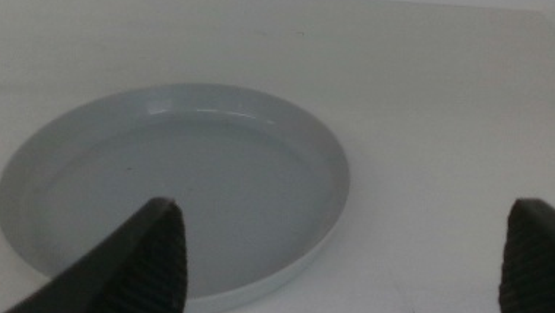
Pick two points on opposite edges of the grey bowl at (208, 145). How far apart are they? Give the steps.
Real size: about 18.5 cm
Edges: (23, 145), (327, 234)
Size in the image = sqrt((327 - 23)^2 + (234 - 145)^2) = 317 px
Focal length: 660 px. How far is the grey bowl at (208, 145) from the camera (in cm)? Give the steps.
Distance from the camera = focal length * real size / size in the image = 660 * 18.5 / 317 = 38.5 cm
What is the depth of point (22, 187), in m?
0.368
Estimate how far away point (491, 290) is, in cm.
34.0
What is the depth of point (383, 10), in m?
0.635
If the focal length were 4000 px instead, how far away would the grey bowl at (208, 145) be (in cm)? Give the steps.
Distance from the camera = focal length * real size / size in the image = 4000 * 18.5 / 317 = 233.4 cm
